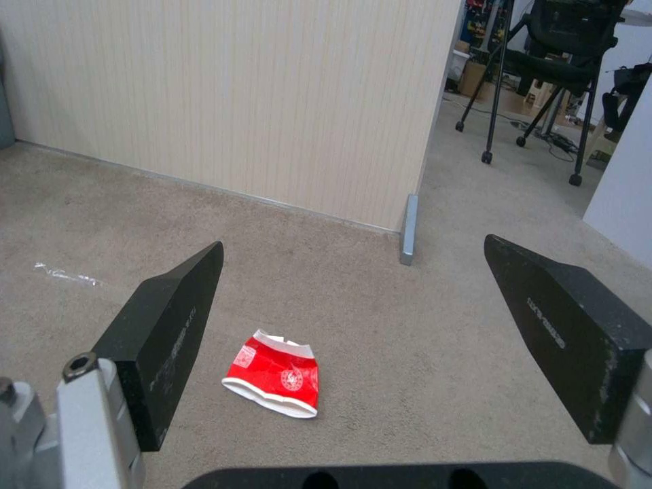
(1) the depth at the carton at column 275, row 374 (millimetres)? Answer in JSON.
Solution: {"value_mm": 581}
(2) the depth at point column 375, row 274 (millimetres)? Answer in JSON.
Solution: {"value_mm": 883}
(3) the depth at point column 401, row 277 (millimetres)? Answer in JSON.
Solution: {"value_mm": 894}
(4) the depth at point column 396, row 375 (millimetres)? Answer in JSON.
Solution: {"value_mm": 655}
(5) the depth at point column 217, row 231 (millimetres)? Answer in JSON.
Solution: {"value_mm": 889}
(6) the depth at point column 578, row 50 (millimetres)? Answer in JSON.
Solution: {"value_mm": 1706}
